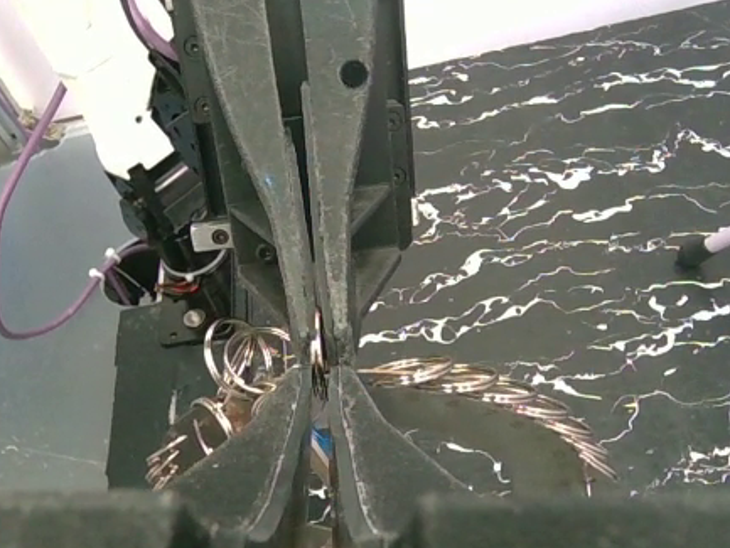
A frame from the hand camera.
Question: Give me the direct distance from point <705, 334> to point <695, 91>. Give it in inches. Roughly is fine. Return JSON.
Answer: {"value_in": 12}

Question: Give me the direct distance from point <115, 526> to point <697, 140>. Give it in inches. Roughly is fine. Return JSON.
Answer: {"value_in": 28}

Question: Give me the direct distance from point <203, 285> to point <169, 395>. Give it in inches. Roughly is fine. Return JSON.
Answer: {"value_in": 4}

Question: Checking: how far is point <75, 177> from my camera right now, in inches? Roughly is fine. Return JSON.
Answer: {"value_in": 30}

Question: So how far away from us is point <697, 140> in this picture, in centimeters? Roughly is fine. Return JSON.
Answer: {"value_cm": 65}

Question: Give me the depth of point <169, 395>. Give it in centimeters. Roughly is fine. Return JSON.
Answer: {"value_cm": 55}

